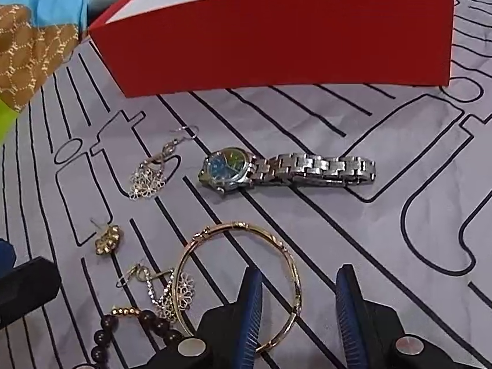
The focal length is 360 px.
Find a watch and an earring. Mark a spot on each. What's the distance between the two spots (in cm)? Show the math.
Watch: pixel (232, 168), depth ~ 17.2 cm
Earring: pixel (145, 183), depth ~ 18.8 cm
Offset in the image plane ~ 5.4 cm
Depth offset = 18.8 - 17.2 = 1.6 cm
Total distance = sqrt(offset in the image plane**2 + depth offset**2) = sqrt(5.4**2 + 1.6**2) = 5.6 cm
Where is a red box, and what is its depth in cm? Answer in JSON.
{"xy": [319, 23], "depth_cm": 17.1}
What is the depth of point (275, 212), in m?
0.161
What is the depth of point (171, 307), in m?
0.142
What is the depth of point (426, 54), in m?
0.173
